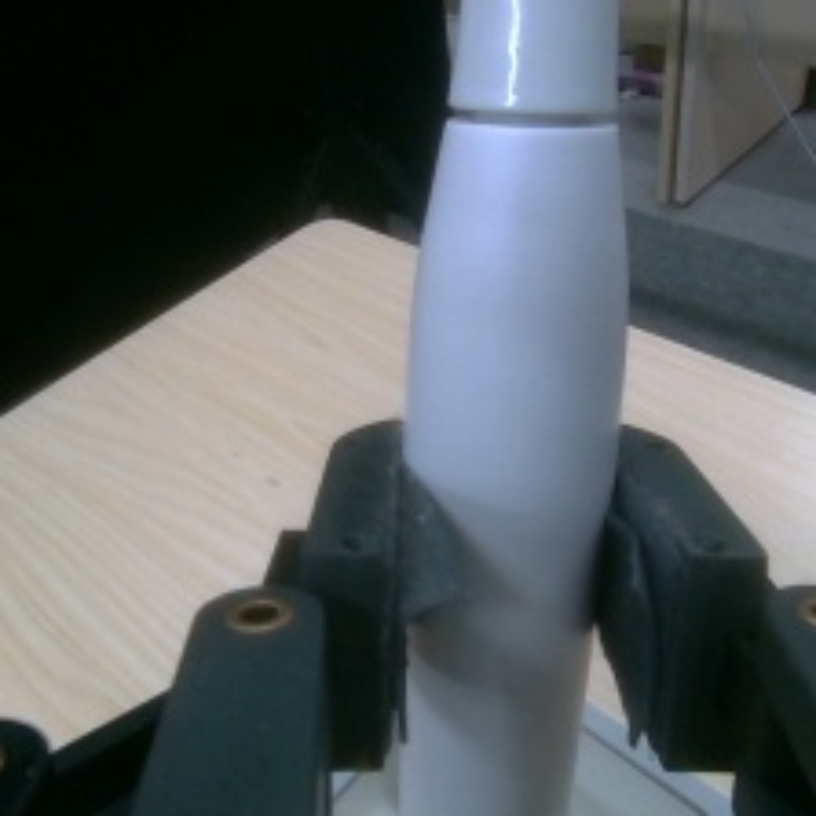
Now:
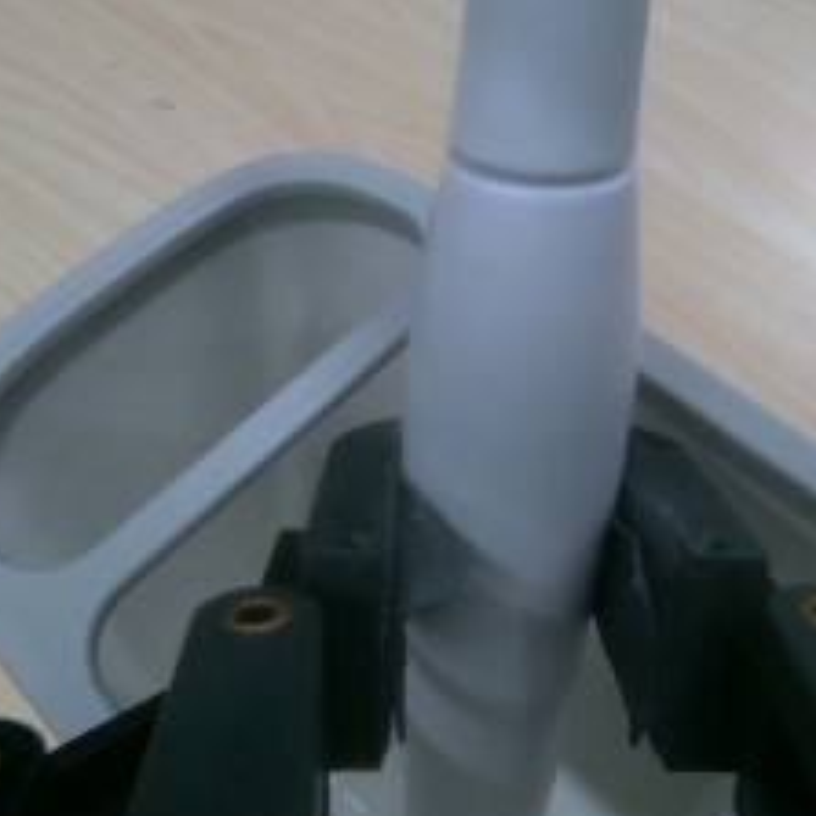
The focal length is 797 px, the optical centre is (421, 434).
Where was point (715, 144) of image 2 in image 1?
hidden
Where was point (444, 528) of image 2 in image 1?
moved
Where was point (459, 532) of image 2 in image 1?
moved
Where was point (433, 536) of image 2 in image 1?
moved
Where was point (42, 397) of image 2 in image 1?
hidden
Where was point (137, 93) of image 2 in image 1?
[254, 474]
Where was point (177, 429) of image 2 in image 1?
hidden
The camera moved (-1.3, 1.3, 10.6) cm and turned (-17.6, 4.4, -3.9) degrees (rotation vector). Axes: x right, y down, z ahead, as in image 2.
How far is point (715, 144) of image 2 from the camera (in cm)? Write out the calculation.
Match in image 1: hidden, so can't triangulate
Depth ≈ 26.6 cm
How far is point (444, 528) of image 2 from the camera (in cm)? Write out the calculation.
Match in image 1: it moved, so can't triangulate
Depth ≈ 9.0 cm
